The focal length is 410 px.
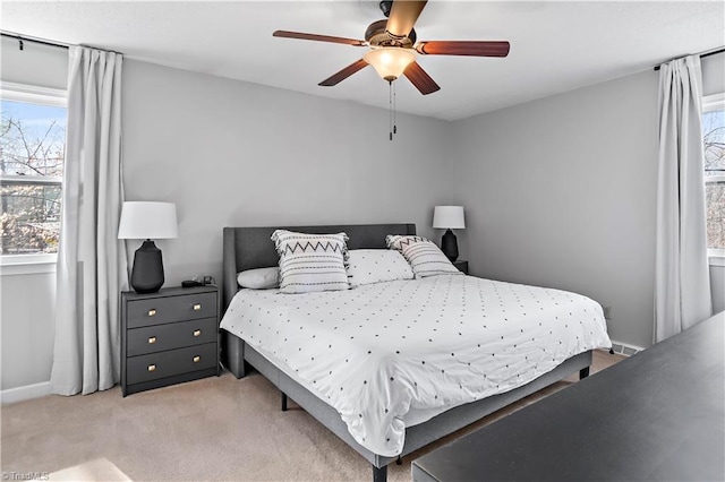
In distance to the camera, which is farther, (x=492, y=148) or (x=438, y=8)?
(x=492, y=148)

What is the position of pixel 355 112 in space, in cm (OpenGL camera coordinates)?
(-8, 144, -453)

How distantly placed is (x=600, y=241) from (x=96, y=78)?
15.1ft

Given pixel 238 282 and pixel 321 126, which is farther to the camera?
pixel 321 126

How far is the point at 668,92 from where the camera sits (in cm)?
336

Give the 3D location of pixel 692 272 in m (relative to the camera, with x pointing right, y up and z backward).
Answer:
(2.65, -0.25, -3.25)

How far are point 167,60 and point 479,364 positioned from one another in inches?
129

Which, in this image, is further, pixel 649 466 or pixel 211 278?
pixel 211 278

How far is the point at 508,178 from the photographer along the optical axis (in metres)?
4.76

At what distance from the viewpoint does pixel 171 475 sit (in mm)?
2041

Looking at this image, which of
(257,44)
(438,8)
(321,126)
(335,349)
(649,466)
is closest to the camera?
(649,466)

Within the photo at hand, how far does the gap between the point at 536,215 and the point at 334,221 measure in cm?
223

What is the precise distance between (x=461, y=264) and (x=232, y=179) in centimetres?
279

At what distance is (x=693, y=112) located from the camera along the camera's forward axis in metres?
3.27

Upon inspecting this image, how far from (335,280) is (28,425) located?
2.20 m

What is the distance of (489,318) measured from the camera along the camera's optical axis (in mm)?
2412

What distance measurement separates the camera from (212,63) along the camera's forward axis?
3377 mm

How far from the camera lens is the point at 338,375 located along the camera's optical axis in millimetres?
1984

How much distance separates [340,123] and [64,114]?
96.6 inches

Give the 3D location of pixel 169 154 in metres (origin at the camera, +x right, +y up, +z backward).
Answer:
(-1.65, 0.74, -3.47)

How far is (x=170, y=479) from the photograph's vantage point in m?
2.01

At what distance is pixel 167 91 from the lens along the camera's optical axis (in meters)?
3.45

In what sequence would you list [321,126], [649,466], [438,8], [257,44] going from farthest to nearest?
[321,126] > [257,44] > [438,8] > [649,466]
